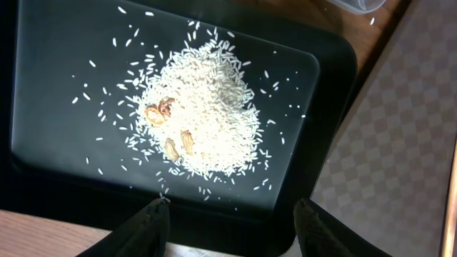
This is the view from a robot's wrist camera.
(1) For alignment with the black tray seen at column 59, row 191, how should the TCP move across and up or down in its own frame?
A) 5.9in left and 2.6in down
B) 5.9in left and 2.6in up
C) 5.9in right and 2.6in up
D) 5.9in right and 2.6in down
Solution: A
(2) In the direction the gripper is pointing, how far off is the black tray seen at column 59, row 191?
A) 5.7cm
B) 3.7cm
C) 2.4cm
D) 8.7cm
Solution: D
